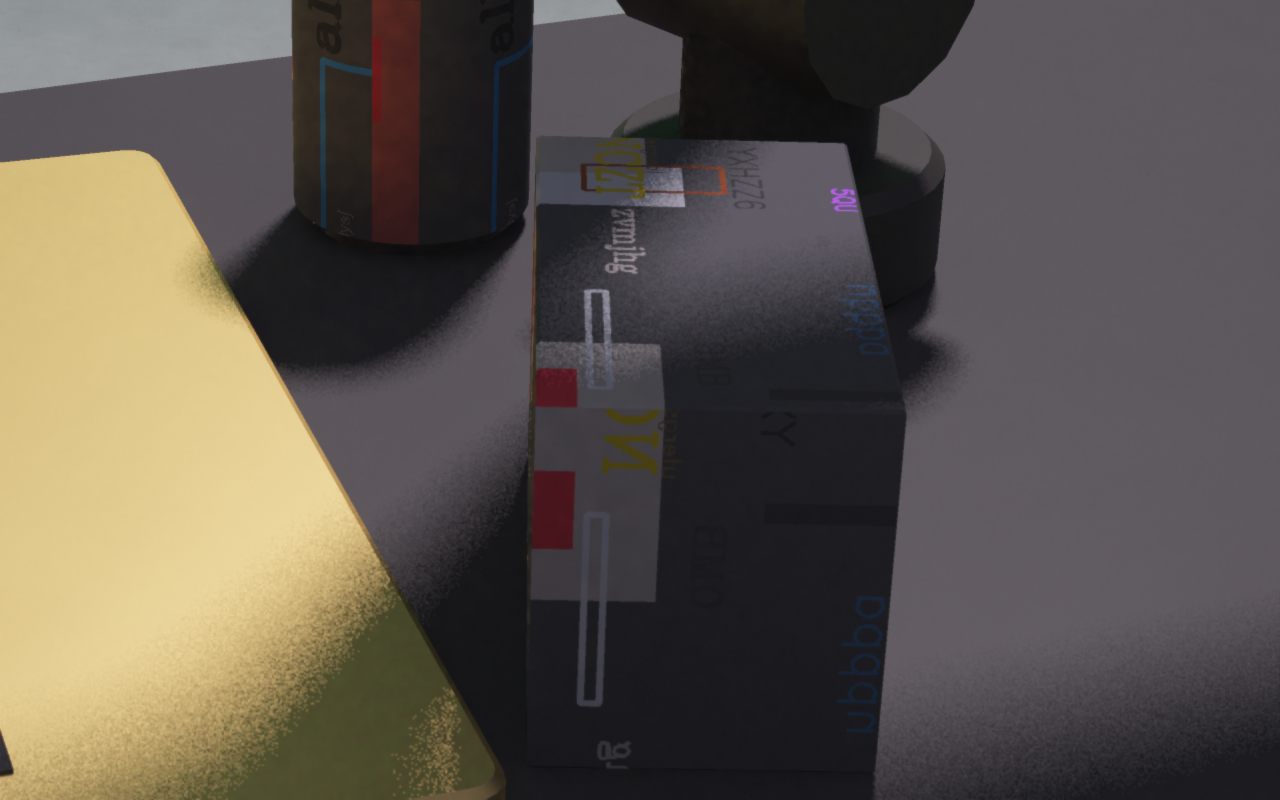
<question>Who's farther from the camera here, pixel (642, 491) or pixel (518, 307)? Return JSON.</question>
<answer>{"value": "pixel (518, 307)"}</answer>
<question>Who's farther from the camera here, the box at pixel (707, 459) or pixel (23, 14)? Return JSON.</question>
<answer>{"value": "pixel (23, 14)"}</answer>
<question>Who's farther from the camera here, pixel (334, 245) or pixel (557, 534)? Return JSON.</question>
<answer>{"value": "pixel (334, 245)"}</answer>
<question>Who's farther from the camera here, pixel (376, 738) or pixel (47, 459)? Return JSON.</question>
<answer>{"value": "pixel (47, 459)"}</answer>
